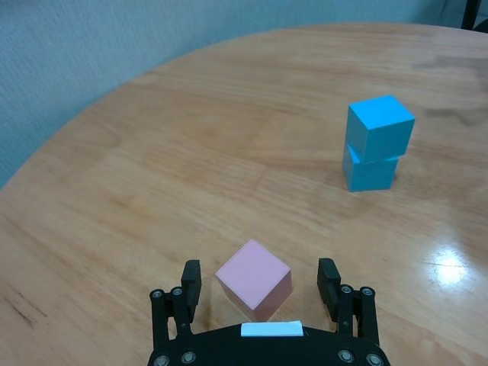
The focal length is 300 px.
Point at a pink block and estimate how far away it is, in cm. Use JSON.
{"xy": [255, 278], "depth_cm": 16.0}
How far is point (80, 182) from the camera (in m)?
0.289
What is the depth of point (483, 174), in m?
0.215
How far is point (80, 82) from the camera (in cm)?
38.5
